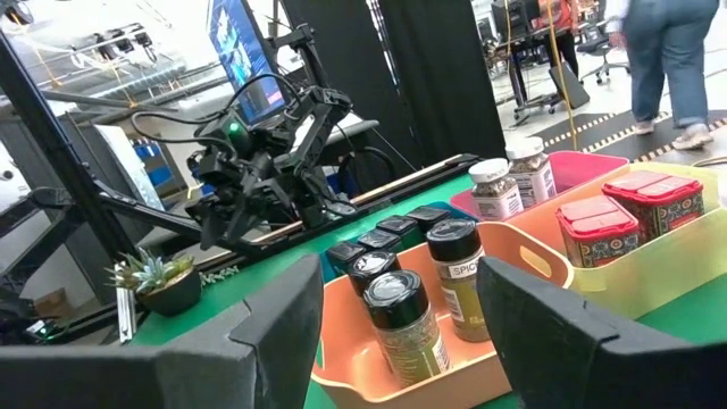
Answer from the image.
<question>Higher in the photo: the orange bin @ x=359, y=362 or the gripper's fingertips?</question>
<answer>The gripper's fingertips.</answer>
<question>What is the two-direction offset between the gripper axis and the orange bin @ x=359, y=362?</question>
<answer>Left 0.7 in / down 8.4 in.</answer>
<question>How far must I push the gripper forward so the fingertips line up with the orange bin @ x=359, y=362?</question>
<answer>7.3 in.</answer>
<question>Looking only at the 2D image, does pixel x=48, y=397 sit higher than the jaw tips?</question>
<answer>No.</answer>
